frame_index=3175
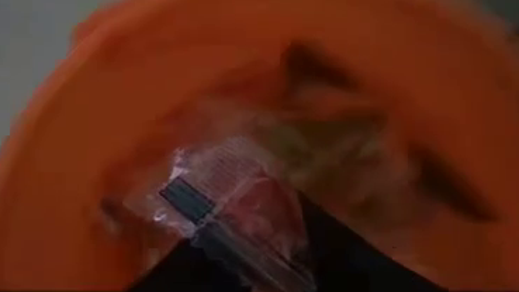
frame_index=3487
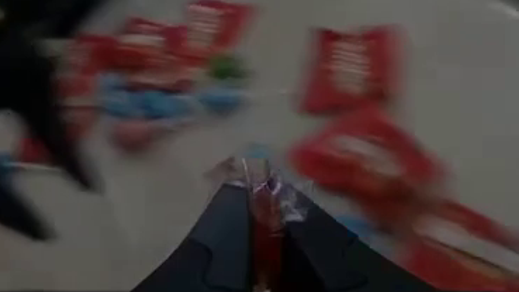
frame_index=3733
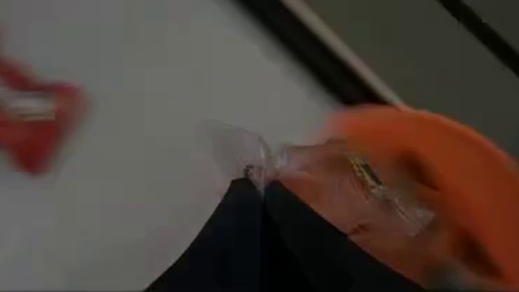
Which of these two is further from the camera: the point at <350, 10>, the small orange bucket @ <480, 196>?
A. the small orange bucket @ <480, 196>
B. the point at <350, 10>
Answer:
B
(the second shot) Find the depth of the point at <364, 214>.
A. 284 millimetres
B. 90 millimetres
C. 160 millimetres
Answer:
A
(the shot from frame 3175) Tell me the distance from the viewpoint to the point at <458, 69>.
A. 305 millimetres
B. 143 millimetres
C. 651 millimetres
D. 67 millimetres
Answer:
B
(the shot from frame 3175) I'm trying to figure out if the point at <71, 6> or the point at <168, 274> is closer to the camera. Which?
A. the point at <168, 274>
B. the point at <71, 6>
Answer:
A
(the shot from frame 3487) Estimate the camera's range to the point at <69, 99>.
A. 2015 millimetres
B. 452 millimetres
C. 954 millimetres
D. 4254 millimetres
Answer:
B
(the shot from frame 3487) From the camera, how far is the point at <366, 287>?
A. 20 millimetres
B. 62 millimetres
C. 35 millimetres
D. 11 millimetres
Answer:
B
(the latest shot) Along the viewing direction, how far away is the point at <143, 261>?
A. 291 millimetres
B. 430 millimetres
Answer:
A
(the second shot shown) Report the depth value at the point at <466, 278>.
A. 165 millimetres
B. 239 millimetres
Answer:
B
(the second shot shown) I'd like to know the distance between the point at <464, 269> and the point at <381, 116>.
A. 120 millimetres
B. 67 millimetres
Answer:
A
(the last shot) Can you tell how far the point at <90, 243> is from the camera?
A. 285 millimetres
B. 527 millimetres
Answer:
A
